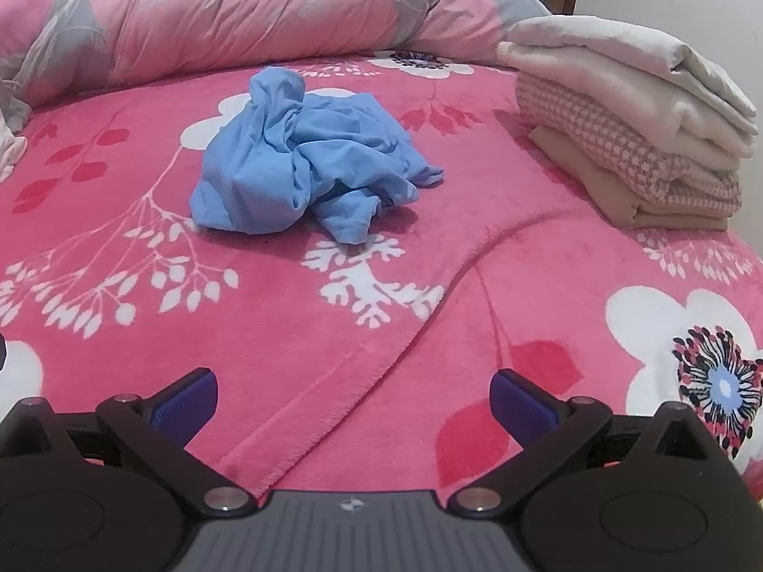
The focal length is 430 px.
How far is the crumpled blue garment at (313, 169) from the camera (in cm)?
34.5
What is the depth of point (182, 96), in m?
0.581
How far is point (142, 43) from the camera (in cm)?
56.4
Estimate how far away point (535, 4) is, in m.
0.819
